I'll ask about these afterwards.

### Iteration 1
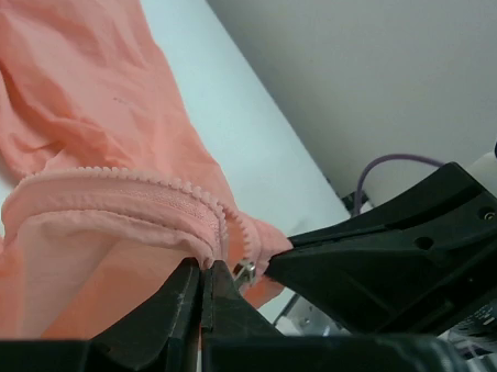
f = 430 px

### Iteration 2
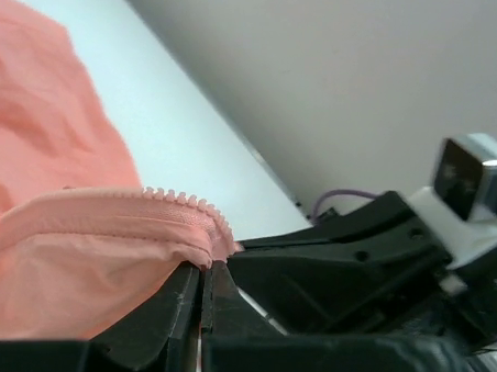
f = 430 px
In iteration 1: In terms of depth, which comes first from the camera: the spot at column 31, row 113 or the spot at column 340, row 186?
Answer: The spot at column 31, row 113
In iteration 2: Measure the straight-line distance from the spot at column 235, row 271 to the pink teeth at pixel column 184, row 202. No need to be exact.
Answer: 4 inches

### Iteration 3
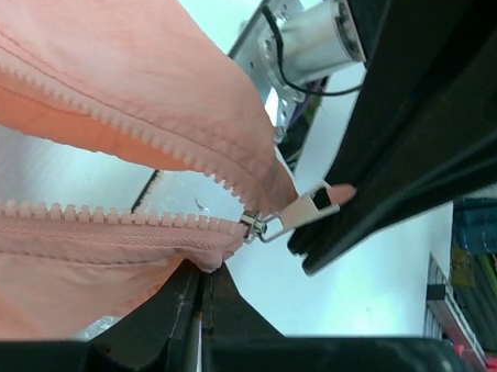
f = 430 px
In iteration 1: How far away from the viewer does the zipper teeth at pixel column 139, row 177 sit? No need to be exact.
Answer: 5 inches
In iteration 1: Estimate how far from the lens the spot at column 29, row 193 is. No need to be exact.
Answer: 5 inches
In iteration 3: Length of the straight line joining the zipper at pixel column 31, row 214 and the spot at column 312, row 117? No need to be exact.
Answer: 16 inches
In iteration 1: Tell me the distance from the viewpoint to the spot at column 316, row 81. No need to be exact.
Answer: 31 inches
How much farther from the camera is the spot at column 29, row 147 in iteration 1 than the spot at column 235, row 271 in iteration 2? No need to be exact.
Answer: 3 inches
